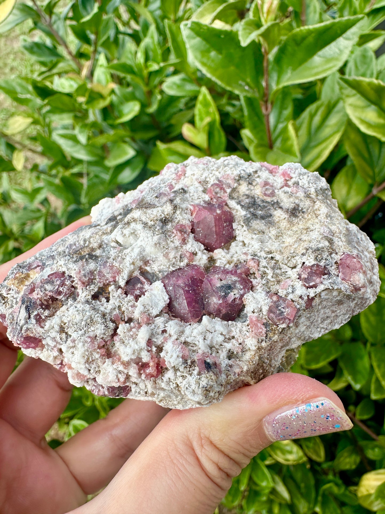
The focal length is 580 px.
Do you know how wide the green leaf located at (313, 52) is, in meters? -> About 0.029 m.
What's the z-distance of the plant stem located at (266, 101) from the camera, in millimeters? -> About 324 mm.
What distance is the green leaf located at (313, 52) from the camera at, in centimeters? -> About 30.4 cm.
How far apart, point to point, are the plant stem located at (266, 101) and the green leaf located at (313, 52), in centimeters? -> About 3.7 cm.
